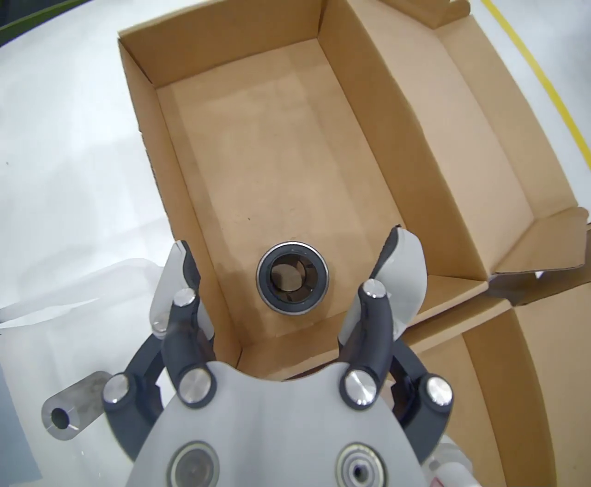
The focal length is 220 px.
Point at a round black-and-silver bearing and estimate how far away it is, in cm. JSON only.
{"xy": [292, 273], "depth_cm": 21.4}
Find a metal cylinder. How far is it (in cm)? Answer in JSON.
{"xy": [68, 411], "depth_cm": 15.6}
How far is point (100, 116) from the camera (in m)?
0.241
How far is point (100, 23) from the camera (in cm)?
25.7
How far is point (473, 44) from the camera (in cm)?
27.3
